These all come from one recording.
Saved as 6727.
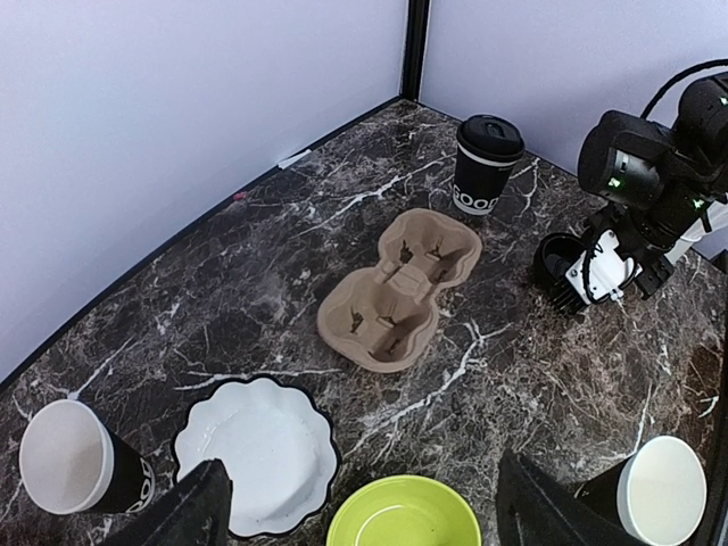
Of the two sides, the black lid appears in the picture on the right.
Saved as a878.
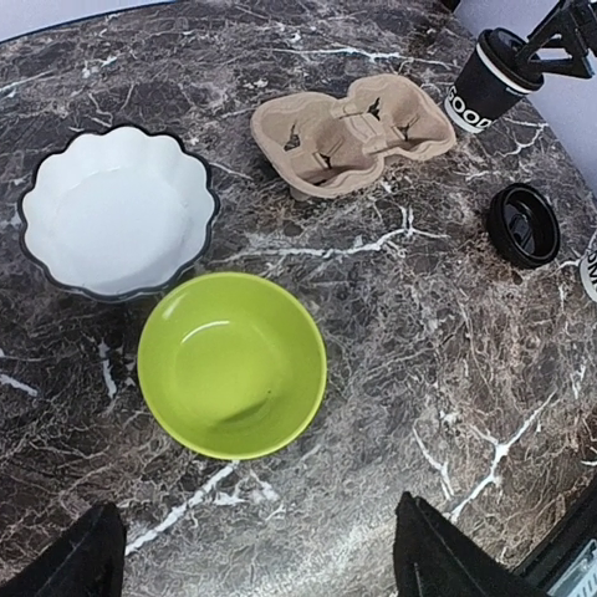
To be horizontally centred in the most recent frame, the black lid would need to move left.
